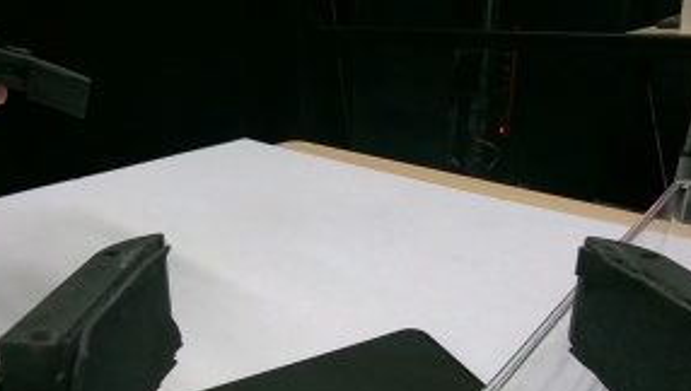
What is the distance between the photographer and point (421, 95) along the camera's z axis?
5.594 ft

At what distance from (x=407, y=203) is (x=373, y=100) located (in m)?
1.300

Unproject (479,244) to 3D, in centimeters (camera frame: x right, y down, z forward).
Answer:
(10.5, 3.9, 41.5)

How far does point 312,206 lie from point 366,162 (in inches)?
8.45

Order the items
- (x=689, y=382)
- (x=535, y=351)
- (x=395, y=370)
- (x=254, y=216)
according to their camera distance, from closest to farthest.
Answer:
(x=689, y=382) → (x=535, y=351) → (x=395, y=370) → (x=254, y=216)

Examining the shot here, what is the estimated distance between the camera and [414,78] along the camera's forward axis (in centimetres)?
169.7

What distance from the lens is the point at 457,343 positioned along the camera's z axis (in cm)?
29.4

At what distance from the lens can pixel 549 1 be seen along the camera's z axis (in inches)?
69.91

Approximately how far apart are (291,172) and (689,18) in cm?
105.9

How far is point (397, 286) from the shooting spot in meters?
0.358

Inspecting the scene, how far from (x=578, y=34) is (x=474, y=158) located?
1010mm

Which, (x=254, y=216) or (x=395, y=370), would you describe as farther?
(x=254, y=216)

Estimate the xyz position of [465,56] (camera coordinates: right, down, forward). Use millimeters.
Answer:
(440, -511, 1994)

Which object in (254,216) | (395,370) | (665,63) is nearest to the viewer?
(395,370)

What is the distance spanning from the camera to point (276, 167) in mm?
620

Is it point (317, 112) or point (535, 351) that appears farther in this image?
point (317, 112)

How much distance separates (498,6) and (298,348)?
1982mm

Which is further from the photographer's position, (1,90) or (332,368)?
(1,90)

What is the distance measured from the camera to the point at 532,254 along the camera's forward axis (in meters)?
0.397

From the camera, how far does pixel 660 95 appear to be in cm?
165.7

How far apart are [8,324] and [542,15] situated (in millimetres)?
1875

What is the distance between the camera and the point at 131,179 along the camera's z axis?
0.595 metres

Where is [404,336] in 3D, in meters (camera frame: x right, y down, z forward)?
(0.032, 0.077, 0.284)
